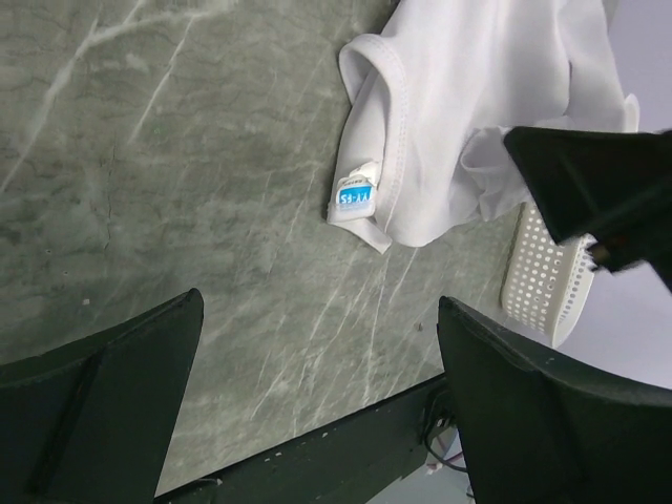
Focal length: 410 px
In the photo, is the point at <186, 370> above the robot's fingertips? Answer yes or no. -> No
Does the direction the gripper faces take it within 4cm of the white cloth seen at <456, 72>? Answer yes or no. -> No
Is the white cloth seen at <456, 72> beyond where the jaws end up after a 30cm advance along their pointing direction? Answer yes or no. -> No
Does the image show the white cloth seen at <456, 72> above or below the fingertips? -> Above
